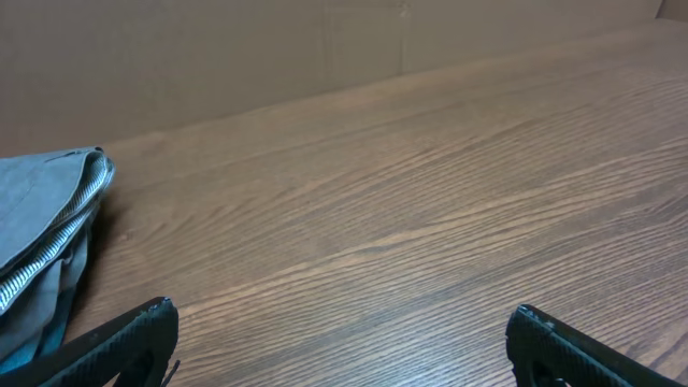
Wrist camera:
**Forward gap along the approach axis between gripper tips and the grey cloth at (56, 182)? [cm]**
Roughly 20.2 centimeters

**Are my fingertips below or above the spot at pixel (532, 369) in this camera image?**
Above

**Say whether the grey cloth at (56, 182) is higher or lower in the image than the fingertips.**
Higher

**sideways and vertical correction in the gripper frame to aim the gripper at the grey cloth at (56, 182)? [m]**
0.250 meters left; 0.050 meters down

